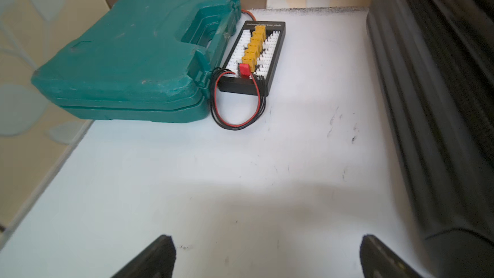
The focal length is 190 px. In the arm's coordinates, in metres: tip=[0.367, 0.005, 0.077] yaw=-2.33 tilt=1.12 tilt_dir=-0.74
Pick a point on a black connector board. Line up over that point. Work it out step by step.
Black connector board: at (237, 84)
Where the gripper would land: (270, 260)
Error right in the image: about -0.039 m
Error up in the image: about 0.170 m
Image right, in the arm's axes = (cos(yaw), sin(yaw)) = (cos(-2.33), sin(-2.33)) = (-0.688, -0.725)
Image up, in the arm's axes = (-sin(yaw), cos(yaw)) = (0.725, -0.688)
Move = error right * image right + error up * image up = -0.039 * (-0.688, -0.725) + 0.170 * (0.725, -0.688) = (0.150, -0.089) m
New position = tip + move = (0.367, 0.005) + (0.150, -0.089) = (0.517, -0.084) m
Length of the move = sqrt(0.150^2 + (-0.089)^2) = 0.174 m
Already lined up (within 0.02 m)? 0.174 >= 0.02, so no
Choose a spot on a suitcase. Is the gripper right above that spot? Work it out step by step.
Suitcase: at (134, 69)
Where the gripper would land: (270, 260)
Error right in the image: about -0.136 m
Error up in the image: about 0.152 m
Image right, in the arm's axes = (cos(yaw), sin(yaw)) = (cos(-2.33), sin(-2.33)) = (-0.688, -0.725)
Image up, in the arm's axes = (-sin(yaw), cos(yaw)) = (0.725, -0.688)
Move = error right * image right + error up * image up = -0.136 * (-0.688, -0.725) + 0.152 * (0.725, -0.688) = (0.204, -0.006) m
New position = tip + move = (0.367, 0.005) + (0.204, -0.006) = (0.571, -0.001) m
Length of the move = sqrt(0.204^2 + (-0.006)^2) = 0.204 m
Lined up (within 0.02 m)? 0.204 >= 0.02, so no
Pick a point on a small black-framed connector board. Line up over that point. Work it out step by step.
Small black-framed connector board: at (261, 56)
Where the gripper would land: (270, 260)
Error right in the image: about -0.009 m
Error up in the image: about 0.217 m
Image right, in the arm's axes = (cos(yaw), sin(yaw)) = (cos(-2.33), sin(-2.33)) = (-0.688, -0.725)
Image up, in the arm's axes = (-sin(yaw), cos(yaw)) = (0.725, -0.688)
Move = error right * image right + error up * image up = -0.009 * (-0.688, -0.725) + 0.217 * (0.725, -0.688) = (0.164, -0.143) m
New position = tip + move = (0.367, 0.005) + (0.164, -0.143) = (0.531, -0.138) m
Length of the move = sqrt(0.164^2 + (-0.143)^2) = 0.218 m
Already lined up (within 0.02 m)? 0.218 >= 0.02, so no
